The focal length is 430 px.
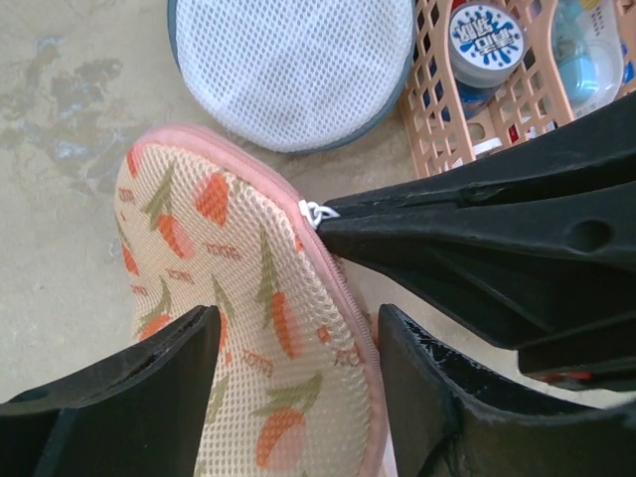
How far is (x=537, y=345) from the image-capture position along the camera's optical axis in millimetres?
138

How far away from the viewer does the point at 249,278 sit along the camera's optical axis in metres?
0.153

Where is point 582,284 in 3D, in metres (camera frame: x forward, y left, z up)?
(0.119, -0.074, -0.013)

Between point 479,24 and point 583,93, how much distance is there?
0.342ft

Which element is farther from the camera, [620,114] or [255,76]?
[255,76]

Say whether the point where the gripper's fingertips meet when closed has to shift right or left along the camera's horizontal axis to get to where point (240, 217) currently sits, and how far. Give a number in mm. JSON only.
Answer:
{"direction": "left", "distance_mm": 19}

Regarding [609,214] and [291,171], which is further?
[291,171]

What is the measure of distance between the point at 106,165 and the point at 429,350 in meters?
0.315

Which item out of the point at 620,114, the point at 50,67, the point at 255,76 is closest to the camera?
the point at 620,114

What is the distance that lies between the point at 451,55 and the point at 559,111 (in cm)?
8.7

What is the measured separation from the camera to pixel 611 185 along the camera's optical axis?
0.102 m

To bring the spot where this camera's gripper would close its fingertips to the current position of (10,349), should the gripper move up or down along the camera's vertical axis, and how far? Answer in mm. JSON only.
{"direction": "down", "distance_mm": 51}

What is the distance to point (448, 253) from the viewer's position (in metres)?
0.127

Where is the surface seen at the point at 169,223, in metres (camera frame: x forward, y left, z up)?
(0.169, 0.059, 0.006)

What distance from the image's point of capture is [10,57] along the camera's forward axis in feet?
1.149

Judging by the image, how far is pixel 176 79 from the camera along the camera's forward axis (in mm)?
362

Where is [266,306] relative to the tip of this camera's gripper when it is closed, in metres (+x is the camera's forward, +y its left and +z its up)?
(0.003, 0.011, 0.001)

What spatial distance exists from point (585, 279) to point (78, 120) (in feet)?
1.198

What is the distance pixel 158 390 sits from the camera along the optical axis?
89 mm

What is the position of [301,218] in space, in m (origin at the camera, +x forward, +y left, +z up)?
(0.135, 0.005, 0.006)

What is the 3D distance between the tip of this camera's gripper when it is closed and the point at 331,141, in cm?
18.6

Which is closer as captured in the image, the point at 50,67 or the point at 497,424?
the point at 497,424

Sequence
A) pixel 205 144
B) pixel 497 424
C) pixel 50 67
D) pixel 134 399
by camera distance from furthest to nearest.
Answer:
1. pixel 50 67
2. pixel 205 144
3. pixel 134 399
4. pixel 497 424

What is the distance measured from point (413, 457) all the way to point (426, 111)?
287mm

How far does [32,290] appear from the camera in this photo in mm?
304

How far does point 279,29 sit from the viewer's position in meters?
0.289
